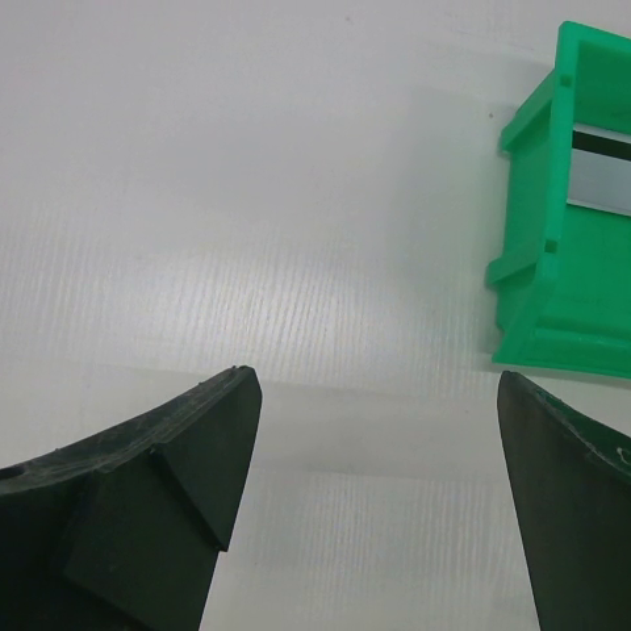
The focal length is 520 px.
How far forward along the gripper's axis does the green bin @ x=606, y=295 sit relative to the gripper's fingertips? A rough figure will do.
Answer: 15 centimetres
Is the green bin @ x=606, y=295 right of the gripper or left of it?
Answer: Right
